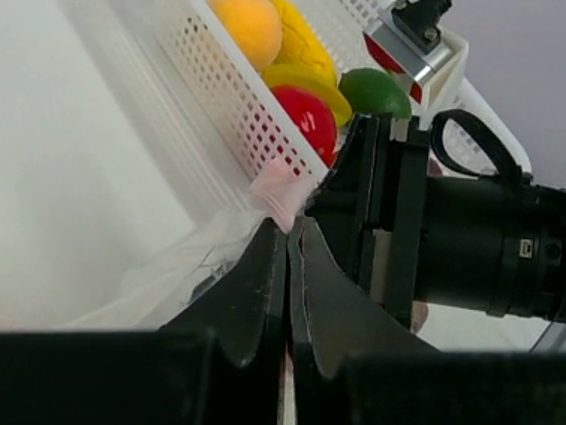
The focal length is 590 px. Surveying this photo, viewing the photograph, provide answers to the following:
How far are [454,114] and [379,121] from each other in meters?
0.038

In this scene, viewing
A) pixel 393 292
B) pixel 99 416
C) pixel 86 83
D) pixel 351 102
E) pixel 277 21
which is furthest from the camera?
pixel 351 102

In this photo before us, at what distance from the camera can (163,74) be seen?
519mm

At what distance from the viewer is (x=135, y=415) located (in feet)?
0.106

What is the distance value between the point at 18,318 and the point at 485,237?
0.270 m

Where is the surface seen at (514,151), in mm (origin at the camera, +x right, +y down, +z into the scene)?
(218, -57, 546)

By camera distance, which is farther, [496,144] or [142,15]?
[142,15]

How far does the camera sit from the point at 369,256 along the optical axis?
235 mm

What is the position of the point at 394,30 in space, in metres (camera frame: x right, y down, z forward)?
(0.050, -0.082, 0.258)

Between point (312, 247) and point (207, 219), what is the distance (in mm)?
343

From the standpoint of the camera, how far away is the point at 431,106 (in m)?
0.266

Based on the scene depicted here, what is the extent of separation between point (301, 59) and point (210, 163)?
154 mm

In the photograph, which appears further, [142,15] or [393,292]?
[142,15]

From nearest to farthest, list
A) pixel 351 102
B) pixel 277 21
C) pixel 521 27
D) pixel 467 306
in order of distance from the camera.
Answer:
pixel 467 306
pixel 277 21
pixel 351 102
pixel 521 27

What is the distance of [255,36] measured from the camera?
0.497 metres

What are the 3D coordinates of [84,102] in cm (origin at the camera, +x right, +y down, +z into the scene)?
(-15.8, -8.8, 45.8)

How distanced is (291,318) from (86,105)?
1.357 ft

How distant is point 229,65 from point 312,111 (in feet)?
0.257

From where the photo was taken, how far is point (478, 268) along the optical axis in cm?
23.8

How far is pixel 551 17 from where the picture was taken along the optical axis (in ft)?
2.102

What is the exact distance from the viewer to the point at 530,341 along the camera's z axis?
0.572 metres

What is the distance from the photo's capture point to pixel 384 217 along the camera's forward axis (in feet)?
0.796

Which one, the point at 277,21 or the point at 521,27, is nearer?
the point at 277,21
